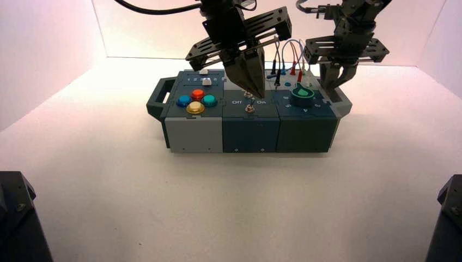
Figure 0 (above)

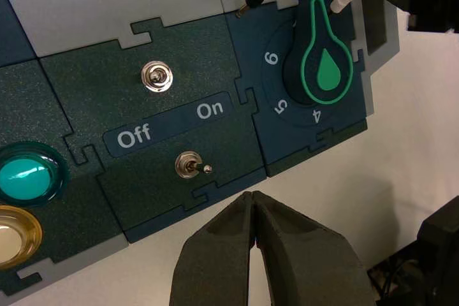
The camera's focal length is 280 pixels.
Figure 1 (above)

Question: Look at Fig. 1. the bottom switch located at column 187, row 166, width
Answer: approx. 0.7 inches

